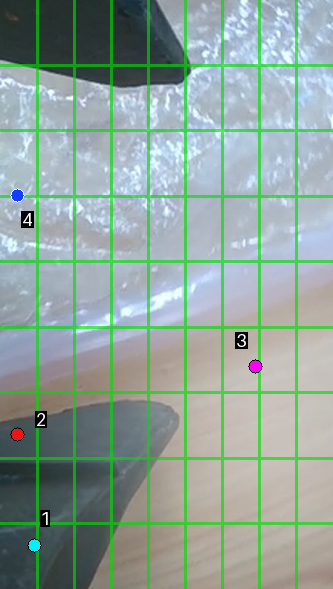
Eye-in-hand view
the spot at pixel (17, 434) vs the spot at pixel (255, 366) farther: The spot at pixel (255, 366).
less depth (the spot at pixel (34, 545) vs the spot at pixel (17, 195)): The spot at pixel (34, 545).
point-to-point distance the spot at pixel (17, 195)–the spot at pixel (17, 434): 10.1 cm.
